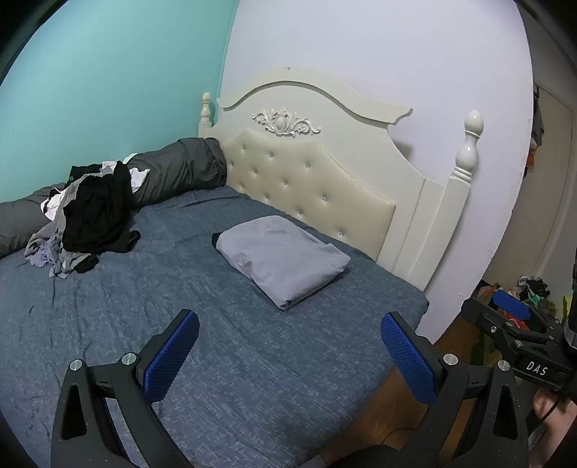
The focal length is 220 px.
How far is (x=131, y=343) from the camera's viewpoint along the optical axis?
368mm

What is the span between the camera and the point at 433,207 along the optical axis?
52.9 cm

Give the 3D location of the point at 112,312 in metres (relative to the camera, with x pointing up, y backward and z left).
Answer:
(-0.167, -0.413, 0.444)

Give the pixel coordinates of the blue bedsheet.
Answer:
(240, 348)

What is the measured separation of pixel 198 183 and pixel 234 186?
0.189m

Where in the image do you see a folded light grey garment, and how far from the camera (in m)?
[283,259], 0.584 m

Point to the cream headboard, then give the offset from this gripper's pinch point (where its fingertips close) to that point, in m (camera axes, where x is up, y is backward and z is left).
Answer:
[325, 180], offset (0.260, -0.604, -0.124)

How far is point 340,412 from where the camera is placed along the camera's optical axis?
12.15 inches

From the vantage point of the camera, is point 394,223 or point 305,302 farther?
point 394,223

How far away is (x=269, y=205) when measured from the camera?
3.123 ft

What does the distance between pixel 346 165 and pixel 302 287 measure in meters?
0.418

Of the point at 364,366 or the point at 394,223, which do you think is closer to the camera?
the point at 364,366

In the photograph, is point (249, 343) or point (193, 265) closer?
point (249, 343)

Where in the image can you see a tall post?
[465, 151]

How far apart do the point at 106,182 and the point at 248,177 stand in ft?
2.139

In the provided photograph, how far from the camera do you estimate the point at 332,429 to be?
28.3 cm

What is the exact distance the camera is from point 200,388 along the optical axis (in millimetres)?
322

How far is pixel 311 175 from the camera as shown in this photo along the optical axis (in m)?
0.765

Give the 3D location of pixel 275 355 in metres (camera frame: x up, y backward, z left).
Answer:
(-0.217, -0.408, 0.027)

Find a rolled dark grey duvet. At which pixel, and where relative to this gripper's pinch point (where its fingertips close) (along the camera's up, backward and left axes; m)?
(173, 173), offset (0.380, -0.783, 0.544)

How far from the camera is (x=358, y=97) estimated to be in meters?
0.539

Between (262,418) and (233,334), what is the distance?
198 mm
